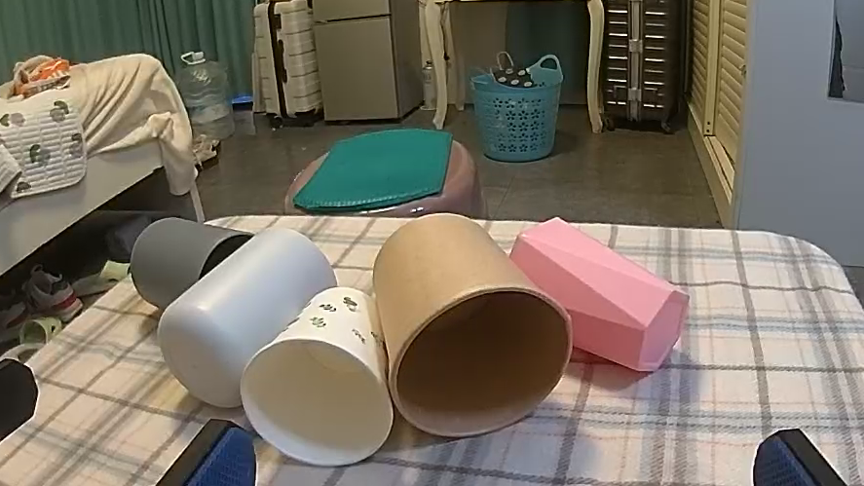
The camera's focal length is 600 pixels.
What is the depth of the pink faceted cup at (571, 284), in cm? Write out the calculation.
True size ≈ 10.7 cm
Edge pixels: (512, 248), (673, 346)
Size in pixels = √((673 − 512)² + (346 − 248)²) = 188 px
Distance = focal length × true size ÷ size in pixels = 600 × 10.7 ÷ 188 = 34.1 cm
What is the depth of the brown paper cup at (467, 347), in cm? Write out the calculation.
True size ≈ 11.4 cm
Edge pixels: (377, 255), (530, 411)
Size in pixels = √((530 − 377)² + (411 − 255)²) = 219 px
Distance = focal length × true size ÷ size in pixels = 600 × 11.4 ÷ 219 = 31.2 cm
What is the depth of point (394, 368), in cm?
25.4
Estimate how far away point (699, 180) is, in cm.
198.7
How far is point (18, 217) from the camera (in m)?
1.067
